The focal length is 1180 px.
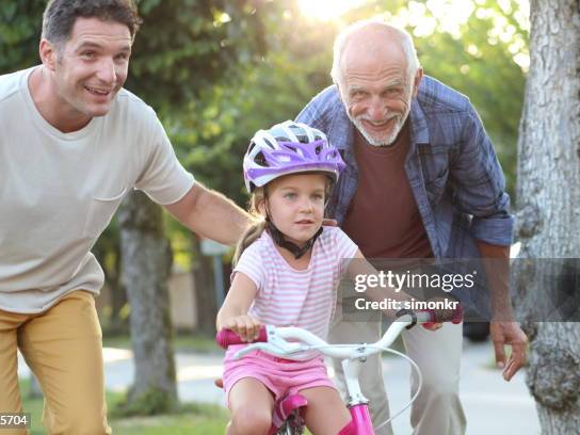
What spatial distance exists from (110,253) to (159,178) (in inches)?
1269

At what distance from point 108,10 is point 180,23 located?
4.86m

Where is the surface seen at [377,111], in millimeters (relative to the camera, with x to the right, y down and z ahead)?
(303, -365, 4068)

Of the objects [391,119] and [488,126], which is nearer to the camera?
[391,119]

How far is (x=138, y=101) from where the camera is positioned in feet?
14.1

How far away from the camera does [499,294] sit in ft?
15.3

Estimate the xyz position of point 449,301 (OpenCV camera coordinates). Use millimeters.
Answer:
(510, 268, 3788)

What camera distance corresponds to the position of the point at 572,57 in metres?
5.42

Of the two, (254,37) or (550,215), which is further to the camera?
(254,37)

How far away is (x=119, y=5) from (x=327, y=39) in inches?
365

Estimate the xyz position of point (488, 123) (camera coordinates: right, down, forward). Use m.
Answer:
(3.29, -1.56, 19.60)

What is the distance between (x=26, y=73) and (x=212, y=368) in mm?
18486

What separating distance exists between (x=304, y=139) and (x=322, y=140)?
2.5 inches

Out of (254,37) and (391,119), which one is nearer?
(391,119)

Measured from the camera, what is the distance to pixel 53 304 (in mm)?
4128

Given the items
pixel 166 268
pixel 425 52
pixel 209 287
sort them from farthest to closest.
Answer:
1. pixel 209 287
2. pixel 425 52
3. pixel 166 268

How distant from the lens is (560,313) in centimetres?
524

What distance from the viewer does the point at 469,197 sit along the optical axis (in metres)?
4.56

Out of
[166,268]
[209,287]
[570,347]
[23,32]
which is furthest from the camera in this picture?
[209,287]

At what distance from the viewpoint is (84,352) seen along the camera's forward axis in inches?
160

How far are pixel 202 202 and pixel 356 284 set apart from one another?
0.87m

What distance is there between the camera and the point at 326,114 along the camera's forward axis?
4.44 meters

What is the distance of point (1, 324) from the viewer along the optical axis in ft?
13.2
